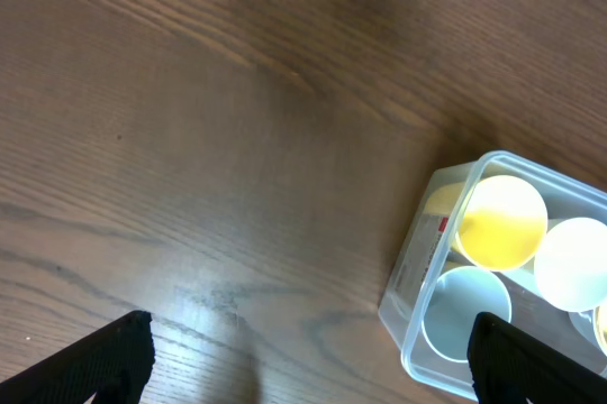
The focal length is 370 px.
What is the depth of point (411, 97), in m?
0.36
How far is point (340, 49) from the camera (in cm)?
34.9
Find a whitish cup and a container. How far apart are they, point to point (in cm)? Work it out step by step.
Whitish cup: pixel (469, 292), depth ≈ 28.7 cm
Container: pixel (574, 200), depth ≈ 30.8 cm
Gap across the image ≈ 12.4 cm
Depth gap = 30.8 − 28.7 = 2.1 cm
Distance = √(gap across the image² + depth gap²) = √(12.4² + 2.1²) = 12.6 cm
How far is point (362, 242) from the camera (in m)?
0.36
